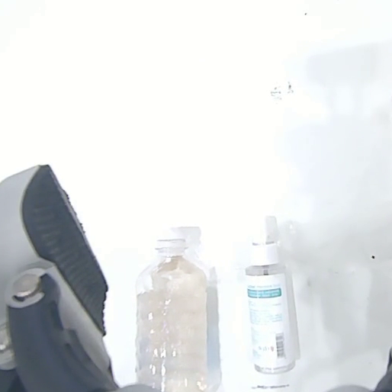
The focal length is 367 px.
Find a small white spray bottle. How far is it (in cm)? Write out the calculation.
Position in the image: (270, 305)
Edges: (264, 223), (277, 376)
Size in pixels = sqrt((277 - 264)^2 + (376 - 223)^2) = 154 px
True size: about 13.7 cm
Depth = focal length * true size / size in pixels = 367 * 13.7 / 154 = 32.6 cm
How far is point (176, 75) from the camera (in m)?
0.398
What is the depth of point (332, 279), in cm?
36.0
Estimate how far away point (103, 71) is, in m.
0.409
